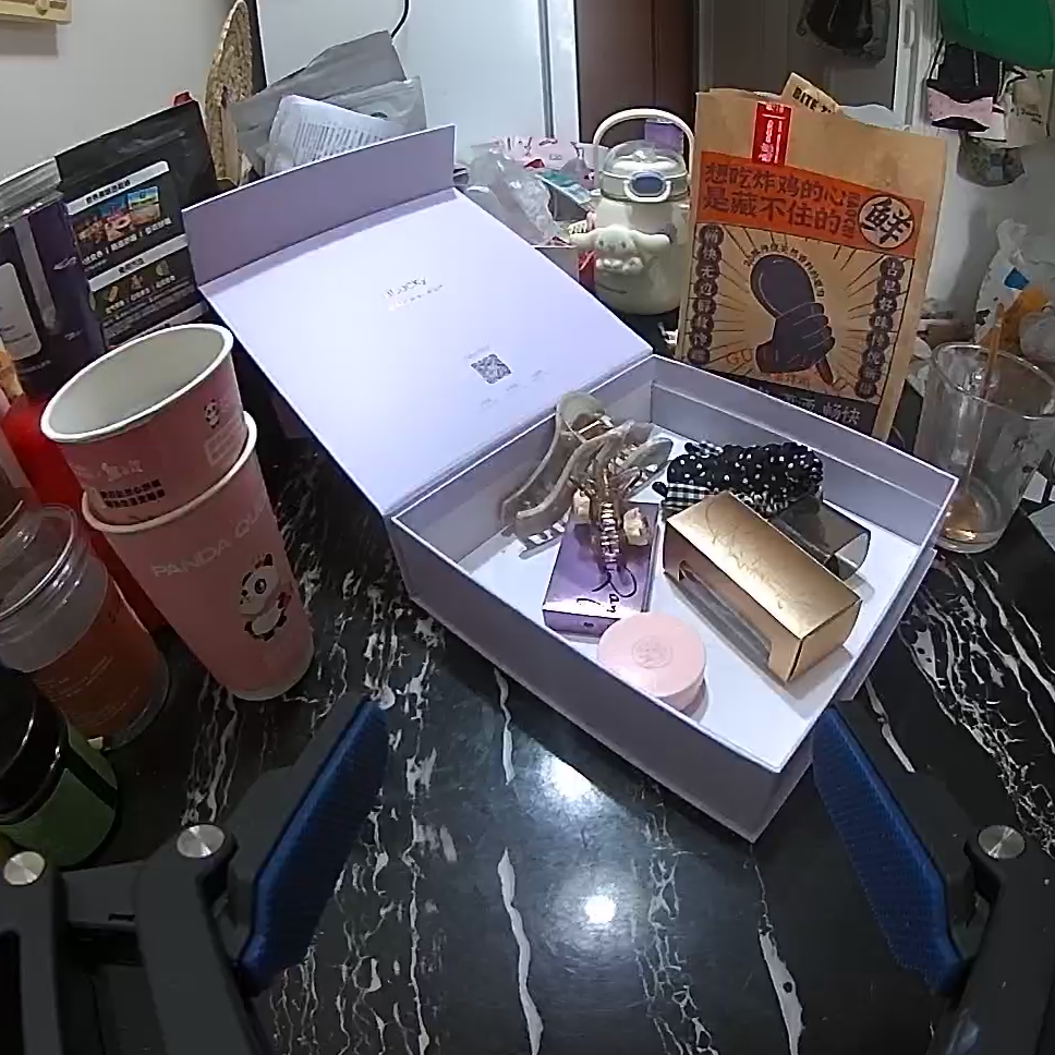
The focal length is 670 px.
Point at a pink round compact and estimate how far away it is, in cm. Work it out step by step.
Pixel: (649, 651)
Endpoints: (609, 628), (703, 677)
Size in pixels = sqrt((703 - 609)^2 + (677 - 628)^2) = 106 px
Real size ≈ 4.9 cm
Depth = focal length * real size / size in pixels = 670 * 4.9 / 106 = 31.0 cm
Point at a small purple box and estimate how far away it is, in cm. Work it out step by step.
Pixel: (582, 602)
Endpoints: (556, 560), (652, 575)
Size in pixels = sqrt((652 - 556)^2 + (575 - 560)^2) = 97 px
Real size ≈ 5.1 cm
Depth = focal length * real size / size in pixels = 670 * 5.1 / 97 = 35.2 cm
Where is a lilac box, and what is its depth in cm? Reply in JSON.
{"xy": [412, 330], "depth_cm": 38.9}
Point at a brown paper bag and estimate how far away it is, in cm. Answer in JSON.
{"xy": [812, 207], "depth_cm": 34.8}
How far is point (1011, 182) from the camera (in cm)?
166.8
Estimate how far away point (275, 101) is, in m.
0.52
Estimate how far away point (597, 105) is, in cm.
332.1
